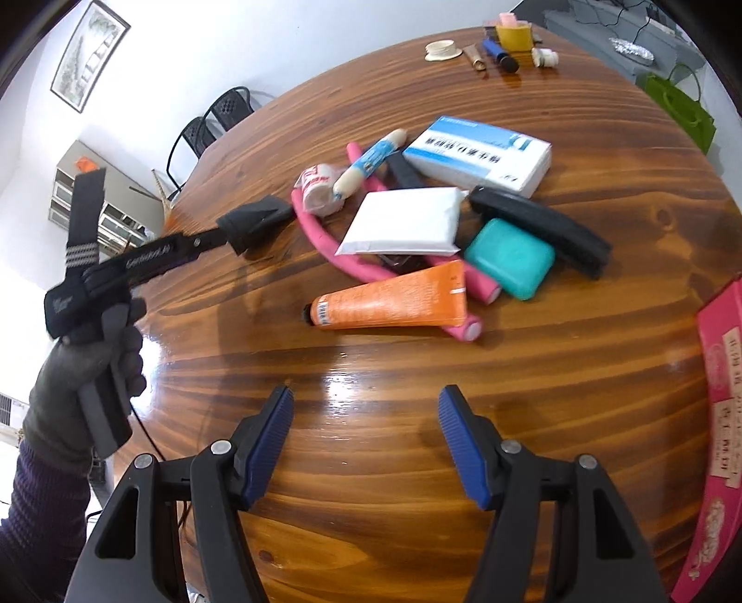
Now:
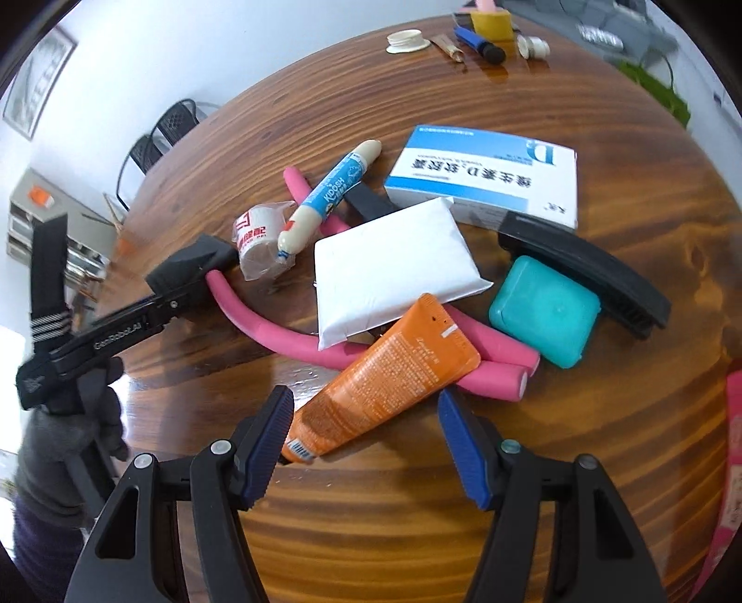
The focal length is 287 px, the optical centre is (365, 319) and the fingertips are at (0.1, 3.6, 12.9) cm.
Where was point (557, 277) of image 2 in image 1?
[519, 232]
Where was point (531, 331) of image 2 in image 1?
[493, 268]
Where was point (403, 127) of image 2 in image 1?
[429, 119]
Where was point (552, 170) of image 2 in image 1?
[519, 154]
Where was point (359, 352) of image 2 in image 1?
[373, 275]
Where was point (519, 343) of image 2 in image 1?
[483, 275]
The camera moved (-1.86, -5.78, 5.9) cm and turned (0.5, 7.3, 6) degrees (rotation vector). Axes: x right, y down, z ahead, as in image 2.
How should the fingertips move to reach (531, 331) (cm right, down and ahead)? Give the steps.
Match in image 1: (493, 268)
Lens distortion: too large to triangulate
Estimated depth ≈ 11.0 cm
Right of the camera ≈ 7.2 cm
Down from the camera ≈ 0.5 cm
From the fingertips = (right, down, depth) − fingertips = (7.2, 0.5, 11.0) − (0.1, 3.6, 12.9) = (7.1, -3.1, -1.9) cm
Between the fingers? no
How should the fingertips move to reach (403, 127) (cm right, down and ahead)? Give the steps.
Match in image 1: (429, 119)
Lens distortion: too large to triangulate
Estimated depth ≈ 20.2 cm
Right of the camera ≈ 3.2 cm
Down from the camera ≈ -16.3 cm
From the fingertips = (right, down, depth) − fingertips = (3.2, -16.3, 20.2) − (0.1, 3.6, 12.9) = (3.1, -19.9, 7.3) cm
Between the fingers? no
